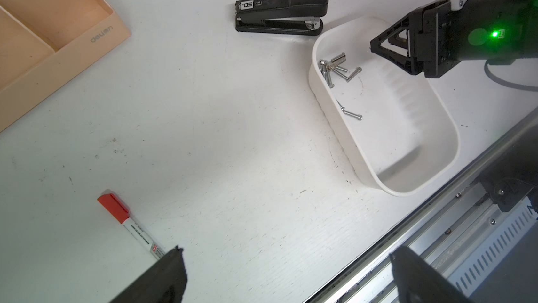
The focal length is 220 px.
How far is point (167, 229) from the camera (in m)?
0.281
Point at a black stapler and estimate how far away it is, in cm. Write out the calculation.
Location: (291, 13)
Endpoints: (235, 13), (326, 13)
Span in the image = 326 - 235 = 91 px
Real span ≈ 14.5 cm
Distance from the camera = focal length · real span / span in the image = 220 · 14.5 / 91 = 35.1 cm
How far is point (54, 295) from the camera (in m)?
0.246
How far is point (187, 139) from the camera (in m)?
0.310
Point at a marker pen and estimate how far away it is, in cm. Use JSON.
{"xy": [110, 201], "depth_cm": 27.0}
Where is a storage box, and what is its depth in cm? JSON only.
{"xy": [400, 146], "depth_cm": 36.9}
